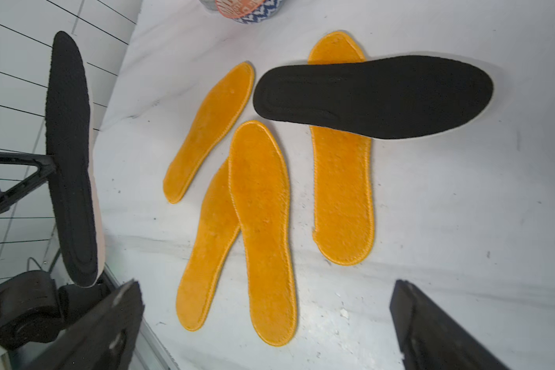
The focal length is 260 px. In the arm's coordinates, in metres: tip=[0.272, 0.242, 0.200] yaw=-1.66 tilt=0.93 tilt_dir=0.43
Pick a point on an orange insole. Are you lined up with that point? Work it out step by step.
Orange insole: at (224, 103)
Spot straight below the gripper: (380, 260)
Gap right in the image ≈ -0.196 m
Gap up in the image ≈ 0.197 m
Image right, in the arm's axes = (cos(yaw), sin(yaw)) = (cos(-1.66), sin(-1.66)) = (-0.089, -0.996)
Image up, in the arm's axes = (-sin(yaw), cos(yaw)) = (0.996, -0.089)
Move = gap right * image right + gap up * image up = -0.196 * (-0.089, -0.996) + 0.197 * (0.996, -0.089) = (0.214, 0.178) m
New position = tip + move = (0.272, 0.242) + (0.214, 0.178) = (0.486, 0.420) m
Length of the move = sqrt(0.214^2 + 0.178^2) = 0.278 m
Lined up (within 0.02 m)? 0.278 >= 0.02, so no
